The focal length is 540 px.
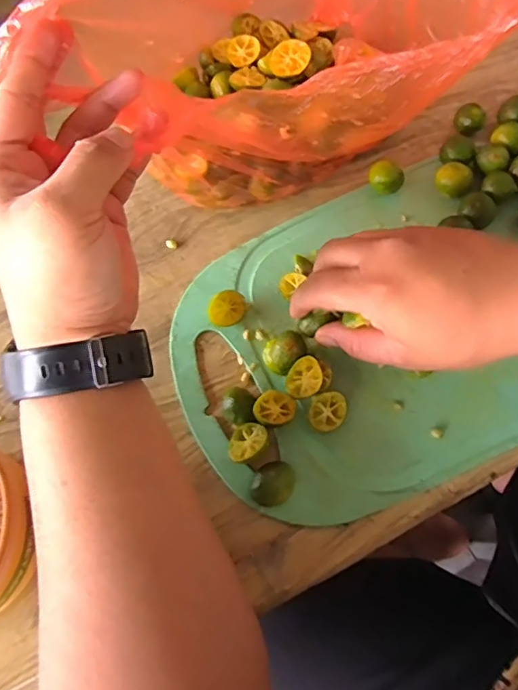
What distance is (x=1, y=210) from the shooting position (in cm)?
23.8

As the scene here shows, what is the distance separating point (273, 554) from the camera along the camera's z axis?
32.5 cm

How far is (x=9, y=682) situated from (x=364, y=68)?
0.390 meters

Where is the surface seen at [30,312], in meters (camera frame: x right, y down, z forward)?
(-0.103, -0.015, 0.250)

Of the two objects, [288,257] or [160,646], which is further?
[288,257]

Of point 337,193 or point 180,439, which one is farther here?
point 337,193

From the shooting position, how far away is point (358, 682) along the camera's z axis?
1.357 feet

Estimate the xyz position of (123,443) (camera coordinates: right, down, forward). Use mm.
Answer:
(-63, 46, 259)

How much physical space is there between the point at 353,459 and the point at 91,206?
213 mm

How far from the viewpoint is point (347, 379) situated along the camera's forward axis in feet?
1.156

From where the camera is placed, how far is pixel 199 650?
0.249 metres

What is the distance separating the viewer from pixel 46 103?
0.279 meters

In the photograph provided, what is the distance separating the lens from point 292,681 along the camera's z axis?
0.426 meters

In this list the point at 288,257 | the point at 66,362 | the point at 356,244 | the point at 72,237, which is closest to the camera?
the point at 72,237

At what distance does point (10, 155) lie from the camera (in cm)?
25.4

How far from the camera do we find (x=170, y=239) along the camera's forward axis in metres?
0.398

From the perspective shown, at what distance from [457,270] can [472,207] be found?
12.3 cm

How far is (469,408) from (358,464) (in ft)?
0.267

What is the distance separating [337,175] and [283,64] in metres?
0.090

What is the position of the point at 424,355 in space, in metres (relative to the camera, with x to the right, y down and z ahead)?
(0.090, 0.006, 0.294)

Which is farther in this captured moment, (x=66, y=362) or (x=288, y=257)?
(x=288, y=257)

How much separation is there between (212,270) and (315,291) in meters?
0.105

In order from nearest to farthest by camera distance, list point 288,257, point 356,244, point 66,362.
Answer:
point 66,362 → point 356,244 → point 288,257
